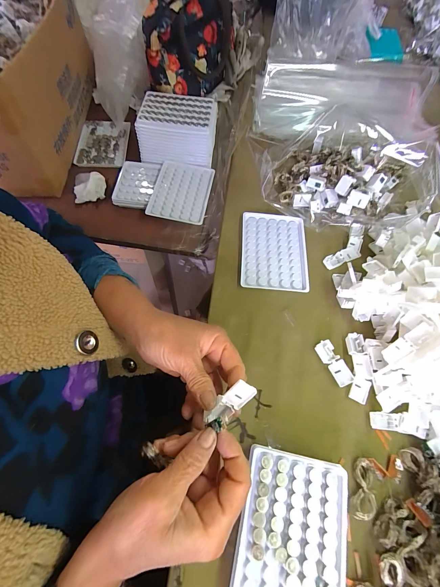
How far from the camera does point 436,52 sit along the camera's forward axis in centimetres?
62.1

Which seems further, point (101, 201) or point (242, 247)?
point (101, 201)

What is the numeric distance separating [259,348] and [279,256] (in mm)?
142

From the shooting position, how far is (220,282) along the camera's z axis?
373mm

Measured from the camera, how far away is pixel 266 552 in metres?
0.242

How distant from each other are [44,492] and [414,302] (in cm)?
39.8

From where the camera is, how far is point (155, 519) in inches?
7.00

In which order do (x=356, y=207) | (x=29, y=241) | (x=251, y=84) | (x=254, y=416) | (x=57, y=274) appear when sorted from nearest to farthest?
(x=29, y=241), (x=57, y=274), (x=254, y=416), (x=356, y=207), (x=251, y=84)

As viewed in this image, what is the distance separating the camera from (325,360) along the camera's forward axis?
334 millimetres

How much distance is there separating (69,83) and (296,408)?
0.626m

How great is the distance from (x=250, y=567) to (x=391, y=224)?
0.449m

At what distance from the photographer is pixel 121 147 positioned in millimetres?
528

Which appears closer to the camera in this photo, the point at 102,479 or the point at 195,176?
the point at 102,479

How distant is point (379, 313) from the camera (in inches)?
13.50

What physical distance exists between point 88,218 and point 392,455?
537mm

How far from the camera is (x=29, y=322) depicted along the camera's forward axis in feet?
0.761

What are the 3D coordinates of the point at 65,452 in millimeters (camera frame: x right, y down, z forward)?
(-142, 146, 251)

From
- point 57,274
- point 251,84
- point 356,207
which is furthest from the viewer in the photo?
point 251,84

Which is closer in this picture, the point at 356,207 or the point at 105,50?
the point at 356,207

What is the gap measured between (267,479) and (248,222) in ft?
1.070

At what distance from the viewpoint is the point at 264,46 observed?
22.65 inches

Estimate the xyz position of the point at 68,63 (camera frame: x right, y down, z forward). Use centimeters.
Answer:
(-25.8, -39.2, 46.6)

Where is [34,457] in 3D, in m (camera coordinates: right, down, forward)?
(-0.148, 0.130, 0.217)
